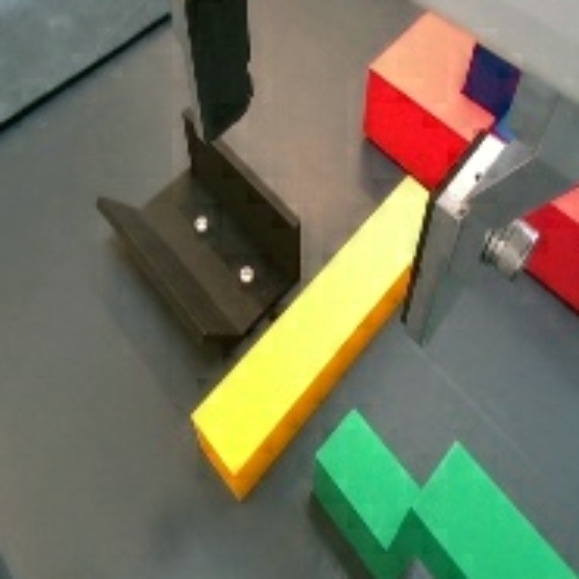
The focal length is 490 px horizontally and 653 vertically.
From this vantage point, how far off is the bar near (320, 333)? 0.296 meters
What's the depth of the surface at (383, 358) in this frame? 0.330 meters
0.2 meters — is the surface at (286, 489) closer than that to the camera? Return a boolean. False
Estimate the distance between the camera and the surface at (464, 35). 0.397 meters
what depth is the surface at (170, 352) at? 0.333 meters
